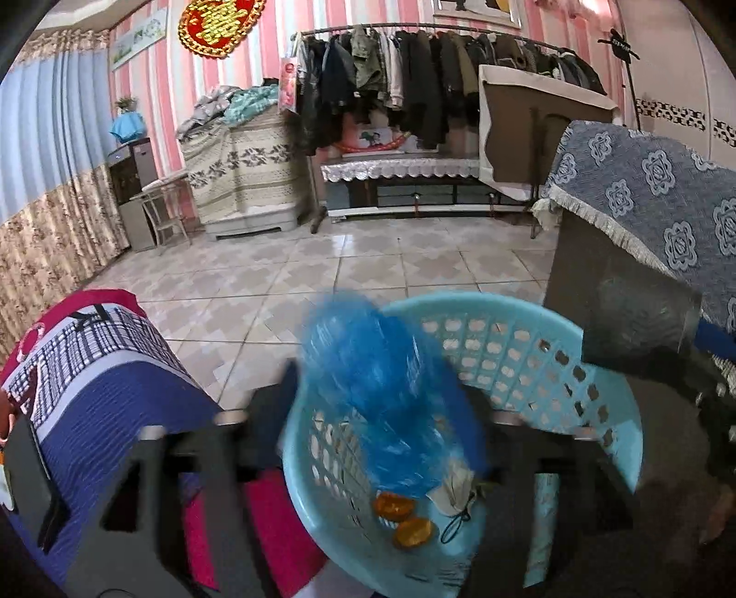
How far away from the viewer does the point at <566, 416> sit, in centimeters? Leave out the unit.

19.7

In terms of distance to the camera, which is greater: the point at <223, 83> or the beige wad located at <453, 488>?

point at <223, 83>

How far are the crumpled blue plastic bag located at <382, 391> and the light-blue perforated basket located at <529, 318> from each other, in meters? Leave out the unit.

0.186

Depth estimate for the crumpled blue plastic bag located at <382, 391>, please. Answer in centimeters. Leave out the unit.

10.4

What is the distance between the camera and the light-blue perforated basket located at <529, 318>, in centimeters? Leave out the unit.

22.5

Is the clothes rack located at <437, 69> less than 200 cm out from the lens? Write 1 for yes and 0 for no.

1

